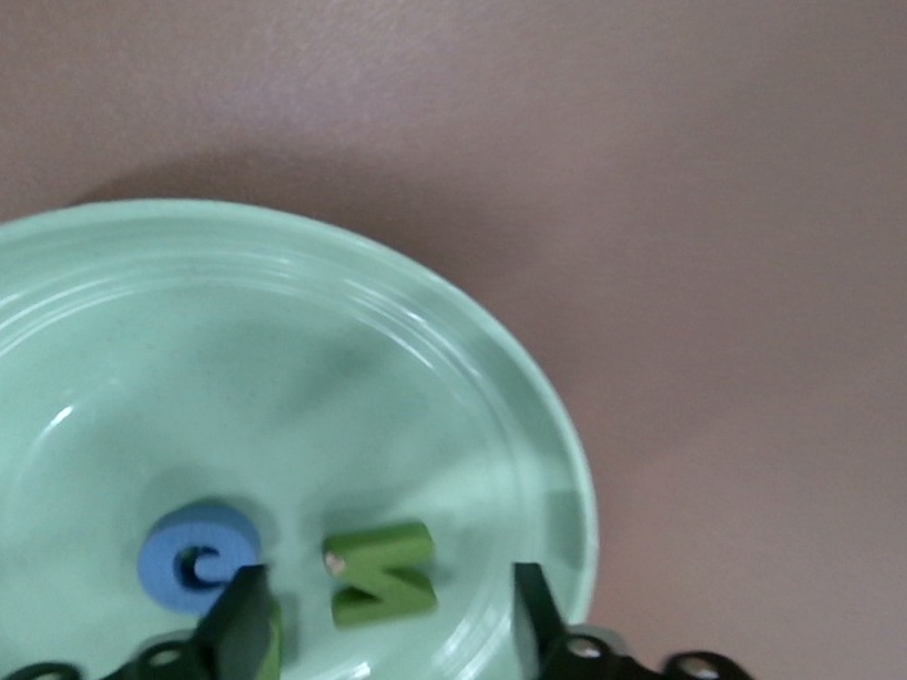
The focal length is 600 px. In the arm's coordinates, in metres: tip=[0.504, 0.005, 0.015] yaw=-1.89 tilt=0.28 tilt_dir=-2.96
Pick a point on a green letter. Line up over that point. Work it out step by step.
Green letter: pixel (379, 573)
Going straight down, the gripper lands at: (387, 570)
Gap right in the picture ≈ -0.002 m
Gap up in the picture ≈ -0.001 m
Picture right, in the arm's axes = (cos(yaw), sin(yaw)) = (cos(-1.89), sin(-1.89)) = (-0.314, -0.949)
Picture up, in the arm's axes = (-sin(yaw), cos(yaw)) = (0.949, -0.314)
Move = gap right × picture right + gap up × picture up = -0.002 × (-0.314, -0.949) + (-0.001) × (0.949, -0.314) = (0.000, 0.002) m
New position = tip + move = (0.504, 0.005) + (0.000, 0.002) = (0.504, 0.007) m
Distance to move = √(0.000² + 0.002²) = 0.002 m
Lined up to begin with (within 0.02 m)? 0.002 < 0.02, so yes
